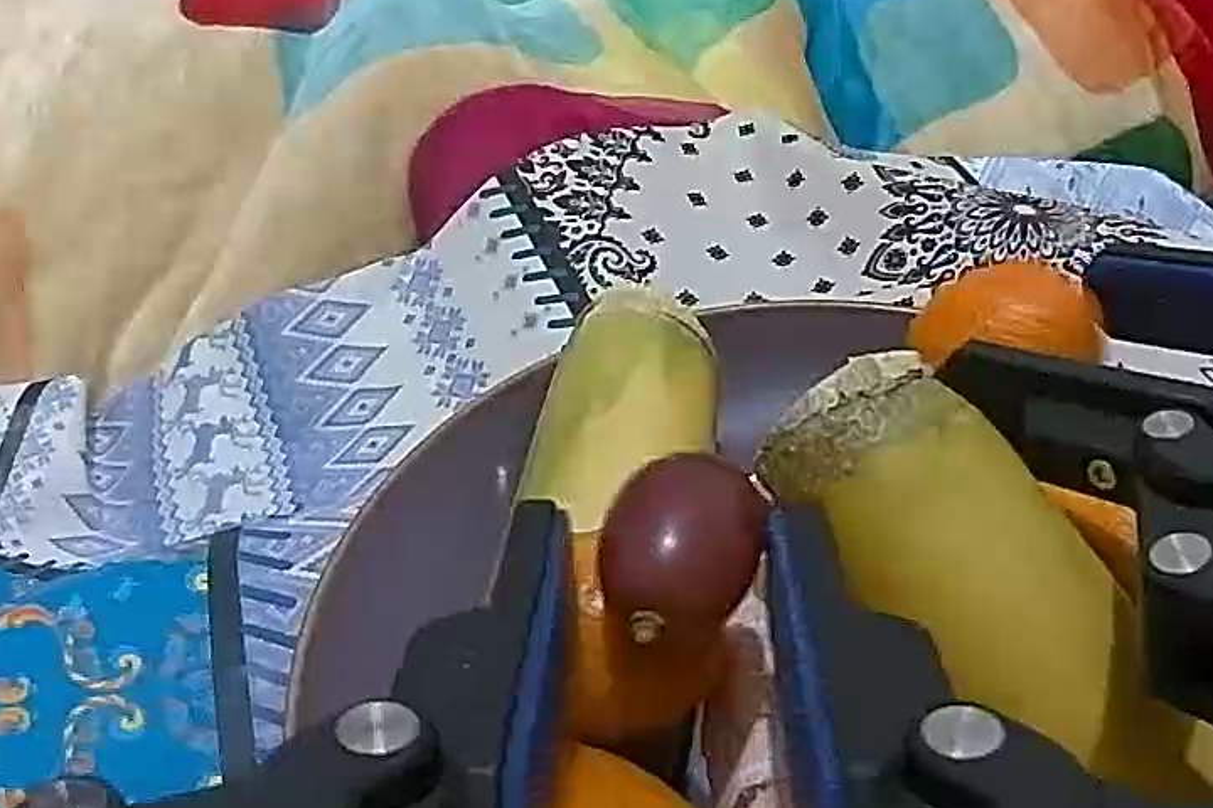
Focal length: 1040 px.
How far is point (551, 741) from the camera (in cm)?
9.4
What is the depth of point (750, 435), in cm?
22.5
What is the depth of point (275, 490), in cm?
31.0
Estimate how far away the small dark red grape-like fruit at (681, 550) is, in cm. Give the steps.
True size ≈ 2.1 cm
Opposite edges: (681, 453), (681, 630)
Size in pixels = 630 − 453 = 177 px
Distance = focal length × true size ÷ size in pixels = 1040 × 2.1 ÷ 177 = 12.3 cm
